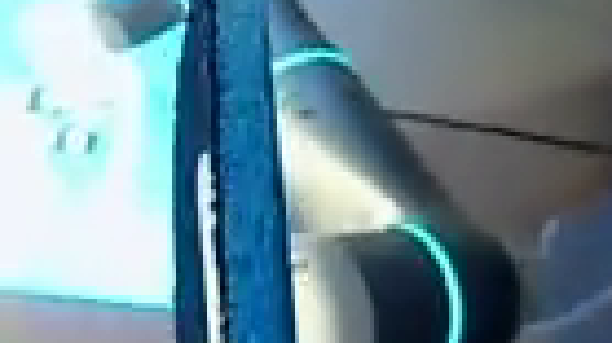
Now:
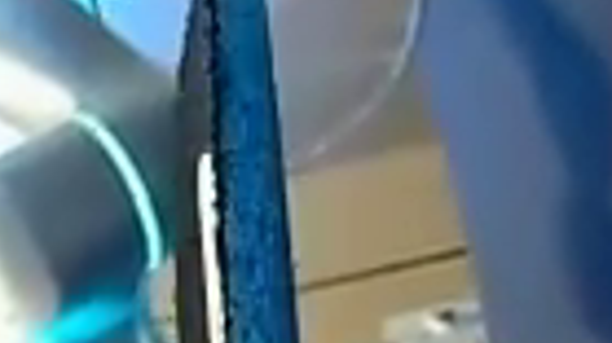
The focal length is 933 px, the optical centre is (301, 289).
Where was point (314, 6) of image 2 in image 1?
hidden
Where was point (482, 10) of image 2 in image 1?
out of view
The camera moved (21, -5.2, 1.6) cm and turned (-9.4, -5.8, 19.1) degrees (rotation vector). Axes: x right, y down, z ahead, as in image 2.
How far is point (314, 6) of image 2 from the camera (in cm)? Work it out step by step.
Same point in image 1: hidden, so can't triangulate
Depth by eye ≈ 215.7 cm
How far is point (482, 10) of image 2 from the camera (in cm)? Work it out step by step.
Same point in image 1: out of view, so can't triangulate
Depth by eye ≈ 75.1 cm
